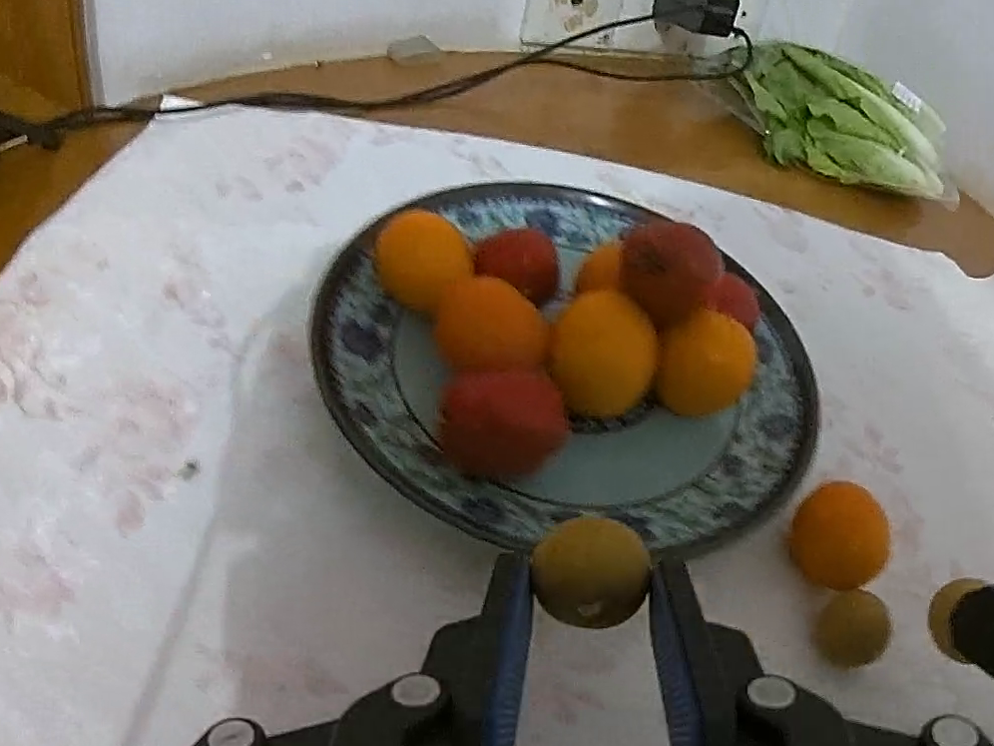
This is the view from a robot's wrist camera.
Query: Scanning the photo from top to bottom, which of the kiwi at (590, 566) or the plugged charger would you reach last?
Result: The kiwi.
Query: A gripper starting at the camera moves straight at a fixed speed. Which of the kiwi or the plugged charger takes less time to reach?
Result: The kiwi.
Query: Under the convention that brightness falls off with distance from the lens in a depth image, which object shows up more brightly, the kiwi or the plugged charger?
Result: The kiwi.
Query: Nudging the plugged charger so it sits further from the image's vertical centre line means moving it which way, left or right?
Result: Right.
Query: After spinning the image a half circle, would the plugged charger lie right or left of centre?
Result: Left.
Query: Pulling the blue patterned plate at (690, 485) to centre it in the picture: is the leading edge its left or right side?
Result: Left.
